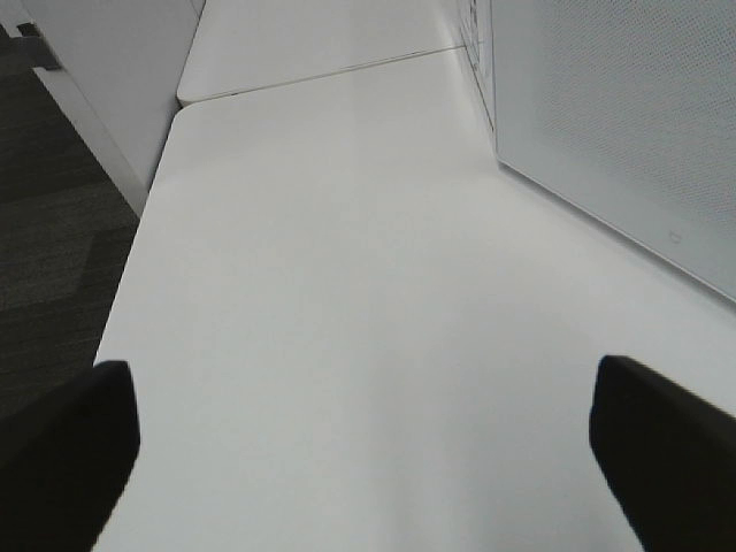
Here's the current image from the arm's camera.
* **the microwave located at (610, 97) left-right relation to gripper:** Right
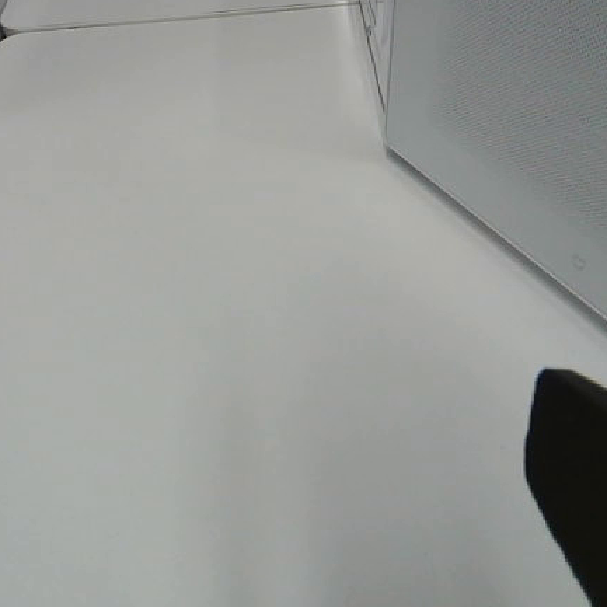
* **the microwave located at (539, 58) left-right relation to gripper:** Right
